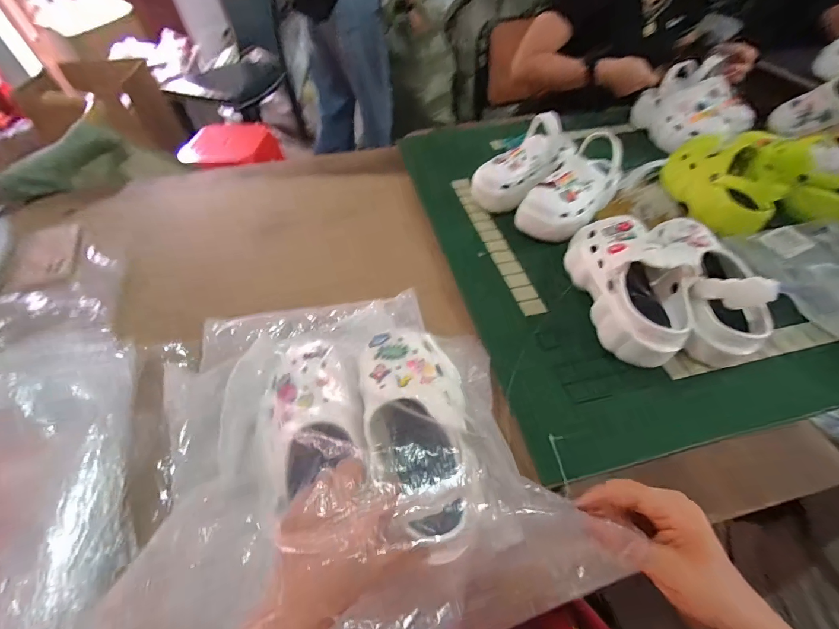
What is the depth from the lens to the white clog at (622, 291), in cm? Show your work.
Edge pixels: (630, 216), (630, 364)
True size across the view ≈ 22.3 cm
Size in pixels = 364 − 216 = 148 px
Focal length ≈ 360 px
Depth = focal length × true size / size in pixels = 360 × 22.3 / 148 = 54.2 cm
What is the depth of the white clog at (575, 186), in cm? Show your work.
Edge pixels: (520, 231), (619, 138)
True size across the view ≈ 25.4 cm
Size in pixels = √((619 − 520)² + (231 − 138)²) = 136 px
Depth = focal length × true size / size in pixels = 360 × 25.4 / 136 = 67.2 cm
